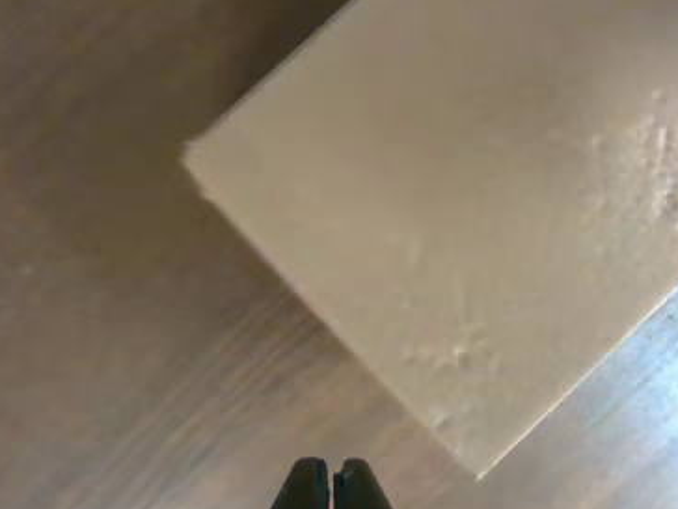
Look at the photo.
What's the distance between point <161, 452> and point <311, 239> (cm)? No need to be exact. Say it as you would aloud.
Seventeen centimetres.

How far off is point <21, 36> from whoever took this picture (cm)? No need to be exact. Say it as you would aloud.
Twenty-eight centimetres.

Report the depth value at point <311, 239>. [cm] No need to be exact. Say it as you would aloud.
Nineteen centimetres.

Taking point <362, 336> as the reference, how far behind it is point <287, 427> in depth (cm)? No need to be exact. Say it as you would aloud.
Twelve centimetres.

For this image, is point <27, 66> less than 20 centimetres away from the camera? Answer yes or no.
No.

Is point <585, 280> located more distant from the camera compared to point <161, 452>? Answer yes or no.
No.

